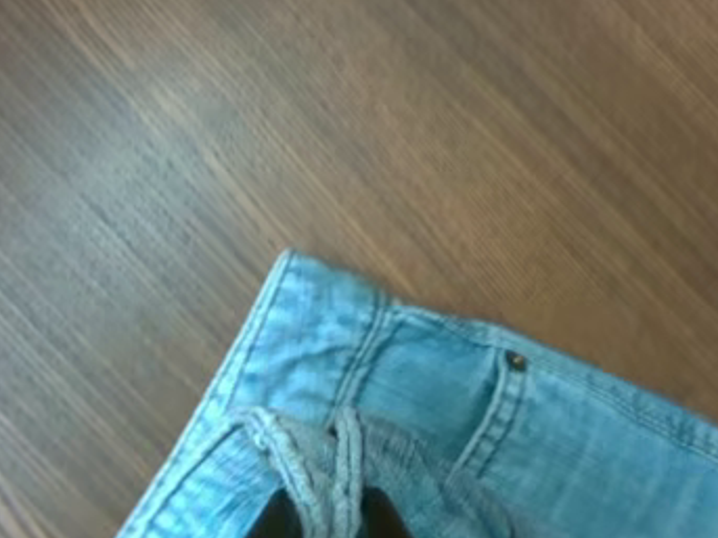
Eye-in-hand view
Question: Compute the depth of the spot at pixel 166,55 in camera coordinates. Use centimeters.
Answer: It's 26.7 cm away.

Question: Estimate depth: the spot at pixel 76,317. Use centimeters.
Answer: It's roughly 24.6 cm from the lens.

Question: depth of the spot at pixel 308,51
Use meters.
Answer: About 0.278 m from the camera.

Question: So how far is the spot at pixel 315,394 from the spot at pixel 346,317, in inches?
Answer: Straight line: 1.2 in.

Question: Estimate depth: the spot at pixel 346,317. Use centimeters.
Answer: Somewhere near 25.8 cm.

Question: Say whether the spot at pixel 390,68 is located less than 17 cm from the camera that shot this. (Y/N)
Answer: N.

